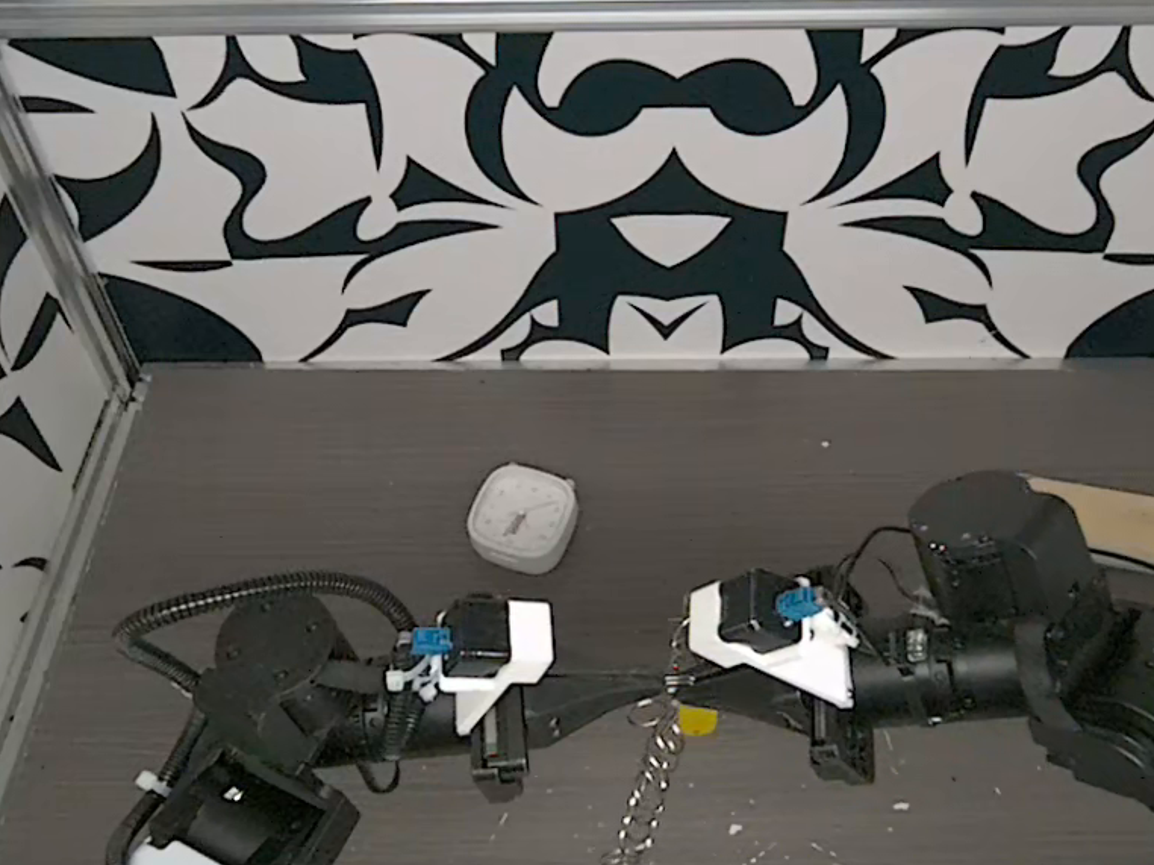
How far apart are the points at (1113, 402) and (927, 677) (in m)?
0.79
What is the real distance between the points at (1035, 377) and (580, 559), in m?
0.56
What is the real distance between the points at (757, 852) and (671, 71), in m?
0.67
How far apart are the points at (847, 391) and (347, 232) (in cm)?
55.1
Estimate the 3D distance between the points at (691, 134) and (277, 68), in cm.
37.2
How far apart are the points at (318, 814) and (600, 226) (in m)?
0.71
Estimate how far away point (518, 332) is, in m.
1.25
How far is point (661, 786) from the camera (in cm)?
61.7
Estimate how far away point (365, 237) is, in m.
1.15
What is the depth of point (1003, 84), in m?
1.02
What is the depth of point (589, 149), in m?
1.07
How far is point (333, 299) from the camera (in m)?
1.20
